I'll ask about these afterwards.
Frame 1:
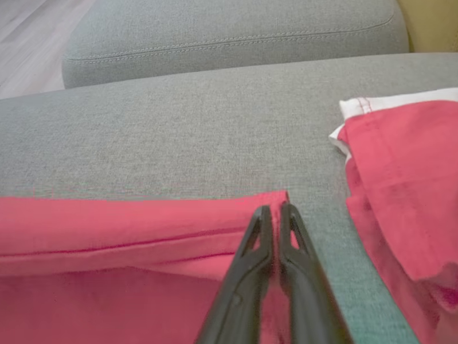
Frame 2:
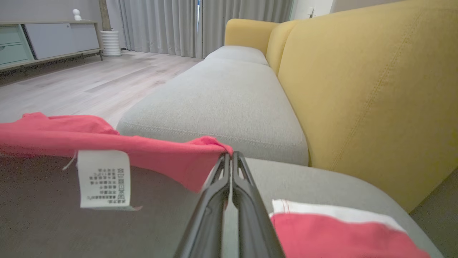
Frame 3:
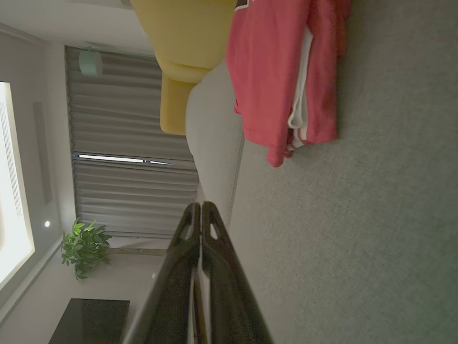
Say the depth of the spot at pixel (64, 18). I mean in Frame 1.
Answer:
approximately 61.0in
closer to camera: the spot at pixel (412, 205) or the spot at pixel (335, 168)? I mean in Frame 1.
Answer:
the spot at pixel (412, 205)
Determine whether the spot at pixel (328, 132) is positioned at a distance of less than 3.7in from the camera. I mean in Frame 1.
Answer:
no
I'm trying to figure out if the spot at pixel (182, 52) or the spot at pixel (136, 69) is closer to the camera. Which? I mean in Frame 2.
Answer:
the spot at pixel (136, 69)
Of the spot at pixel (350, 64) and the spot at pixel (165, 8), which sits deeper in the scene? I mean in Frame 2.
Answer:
the spot at pixel (165, 8)
